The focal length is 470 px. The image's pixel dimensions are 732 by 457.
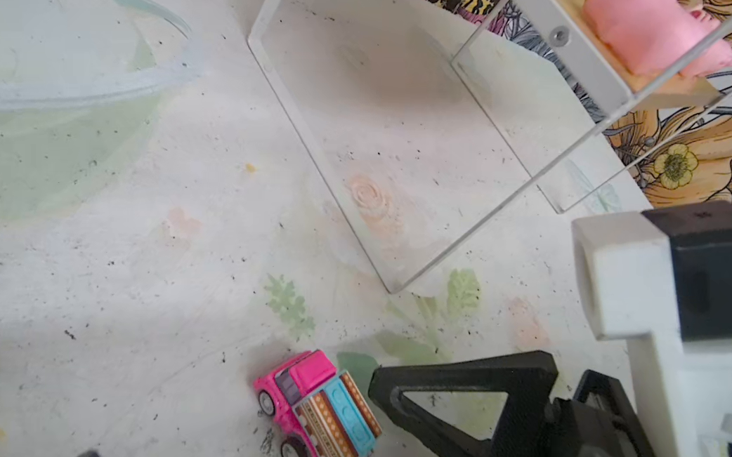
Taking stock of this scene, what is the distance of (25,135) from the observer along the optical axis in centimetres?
20.5

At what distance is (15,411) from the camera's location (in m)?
0.155

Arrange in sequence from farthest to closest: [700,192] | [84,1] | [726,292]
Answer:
[700,192]
[84,1]
[726,292]

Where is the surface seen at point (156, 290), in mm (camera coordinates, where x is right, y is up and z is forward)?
(-93, -25, 205)

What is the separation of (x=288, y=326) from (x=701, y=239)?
0.171 meters

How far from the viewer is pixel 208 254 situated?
0.753 feet

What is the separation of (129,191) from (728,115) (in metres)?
0.815

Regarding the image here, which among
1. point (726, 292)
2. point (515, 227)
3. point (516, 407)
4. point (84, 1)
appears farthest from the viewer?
point (515, 227)

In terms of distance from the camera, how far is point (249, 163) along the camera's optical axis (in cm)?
27.8

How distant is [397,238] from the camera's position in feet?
1.061

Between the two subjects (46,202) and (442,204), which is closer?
(46,202)

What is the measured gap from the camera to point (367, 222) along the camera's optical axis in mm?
313

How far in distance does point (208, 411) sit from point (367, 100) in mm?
275

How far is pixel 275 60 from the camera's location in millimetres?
350

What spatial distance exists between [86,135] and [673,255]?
24.3 cm

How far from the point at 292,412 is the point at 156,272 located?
84mm

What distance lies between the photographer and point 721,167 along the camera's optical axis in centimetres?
71.3

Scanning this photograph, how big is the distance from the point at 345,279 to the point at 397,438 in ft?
0.274

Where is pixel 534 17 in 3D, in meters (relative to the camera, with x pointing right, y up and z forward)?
(0.071, 0.085, 0.203)

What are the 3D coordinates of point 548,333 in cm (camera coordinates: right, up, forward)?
(13.8, -7.4, 37.2)

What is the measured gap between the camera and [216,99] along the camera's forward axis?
28.9 cm

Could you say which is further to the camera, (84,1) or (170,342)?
(84,1)

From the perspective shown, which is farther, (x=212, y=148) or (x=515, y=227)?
(x=515, y=227)
